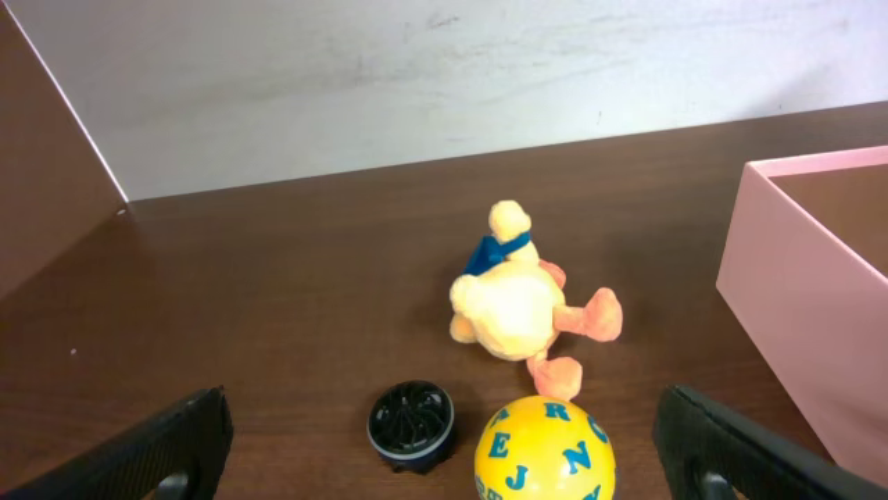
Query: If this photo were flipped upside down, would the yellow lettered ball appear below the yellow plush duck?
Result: No.
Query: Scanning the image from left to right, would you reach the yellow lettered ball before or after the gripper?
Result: After.
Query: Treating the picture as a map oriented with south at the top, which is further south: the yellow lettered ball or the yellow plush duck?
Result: The yellow plush duck.
